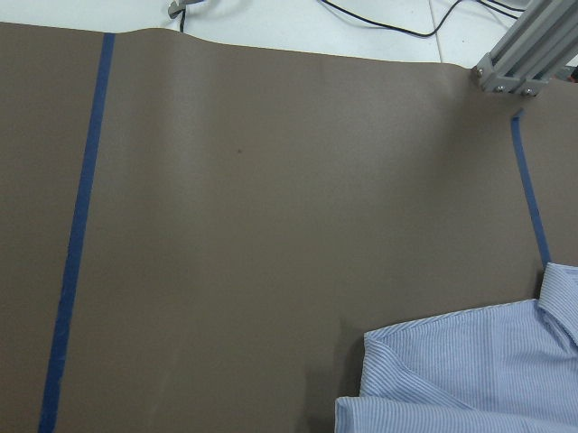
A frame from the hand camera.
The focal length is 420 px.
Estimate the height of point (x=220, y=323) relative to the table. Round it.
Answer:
~0 cm
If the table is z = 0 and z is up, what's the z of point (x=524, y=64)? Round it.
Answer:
~4 cm
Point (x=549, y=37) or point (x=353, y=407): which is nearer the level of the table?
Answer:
Point (x=353, y=407)
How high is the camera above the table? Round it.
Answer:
~32 cm
